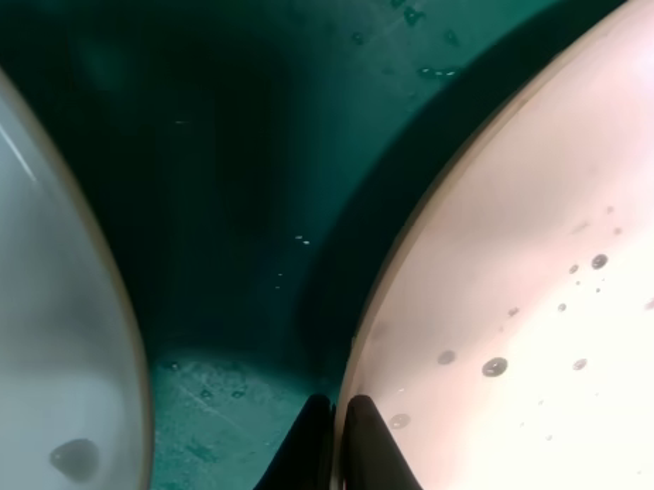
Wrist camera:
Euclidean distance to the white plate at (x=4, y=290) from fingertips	6 cm
